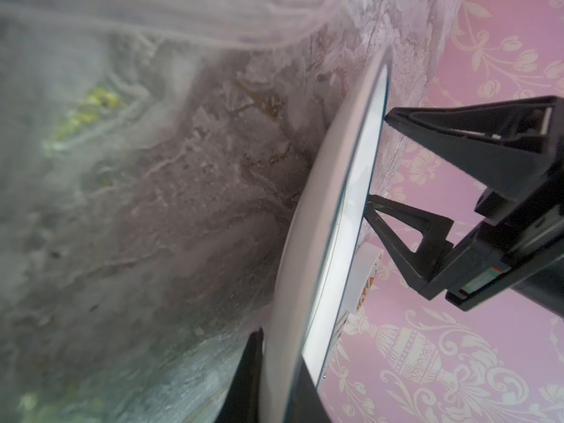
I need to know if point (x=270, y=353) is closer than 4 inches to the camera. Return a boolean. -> true
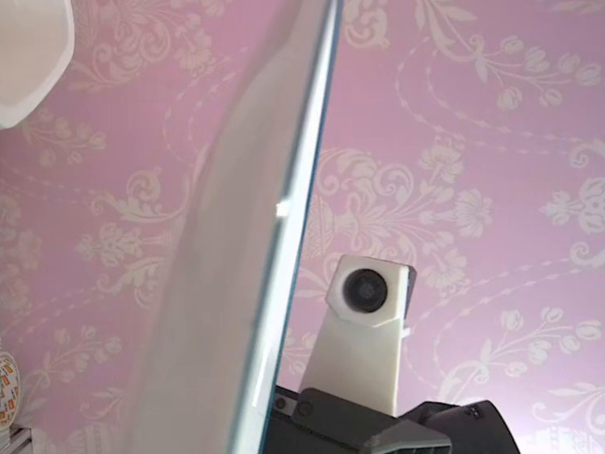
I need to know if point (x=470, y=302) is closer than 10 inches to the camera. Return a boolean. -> false
